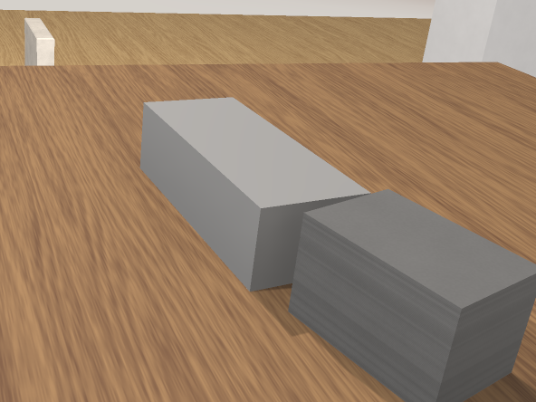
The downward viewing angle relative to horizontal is 25 deg.
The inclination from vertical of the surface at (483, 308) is 0 deg.
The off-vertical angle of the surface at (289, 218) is 0 deg.
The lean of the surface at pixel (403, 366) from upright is 0 deg.
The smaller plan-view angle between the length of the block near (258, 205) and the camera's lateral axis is 60 deg.
